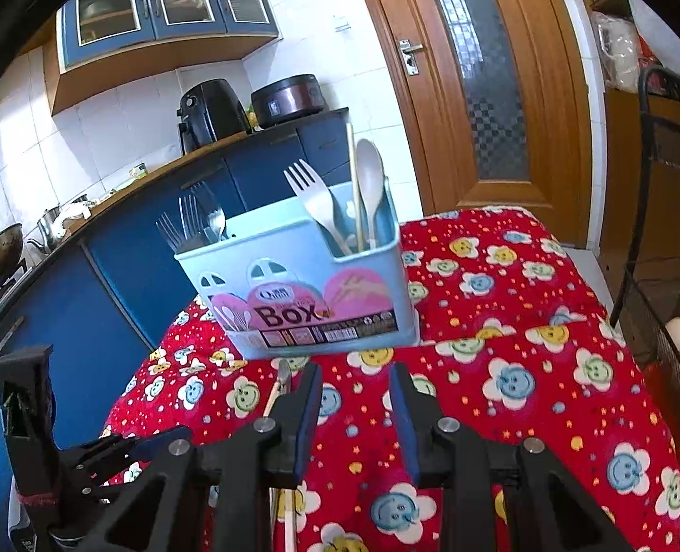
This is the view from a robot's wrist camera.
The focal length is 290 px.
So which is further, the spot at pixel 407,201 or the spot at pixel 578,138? The spot at pixel 407,201.
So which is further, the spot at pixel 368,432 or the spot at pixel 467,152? The spot at pixel 467,152.
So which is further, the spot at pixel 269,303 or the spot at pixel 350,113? The spot at pixel 350,113.
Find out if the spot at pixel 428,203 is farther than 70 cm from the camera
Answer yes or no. Yes.
